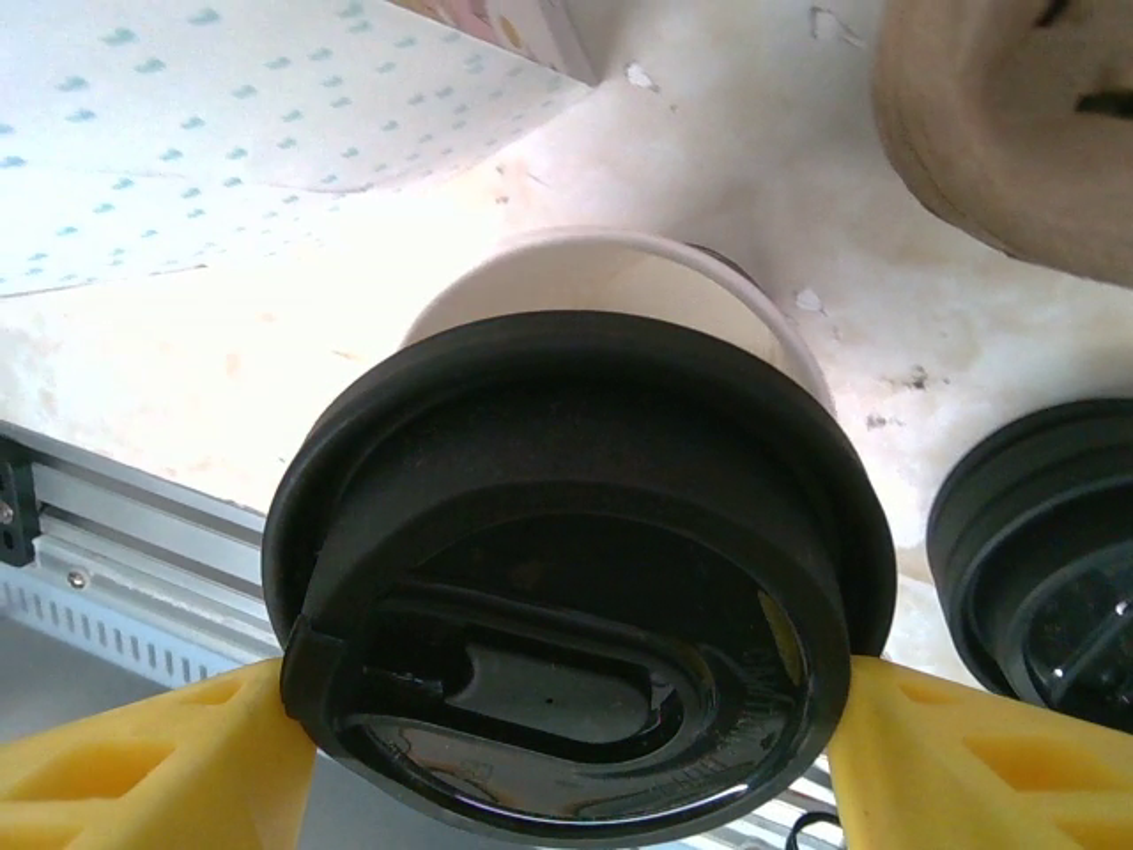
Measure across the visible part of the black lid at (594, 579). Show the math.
Real span ~ 8.7 cm
Opposite edges: (266, 579), (893, 579)
Span in pixels = 893 - 266 = 627 px
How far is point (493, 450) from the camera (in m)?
0.078
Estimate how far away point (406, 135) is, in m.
0.157
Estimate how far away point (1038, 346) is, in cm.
19.4
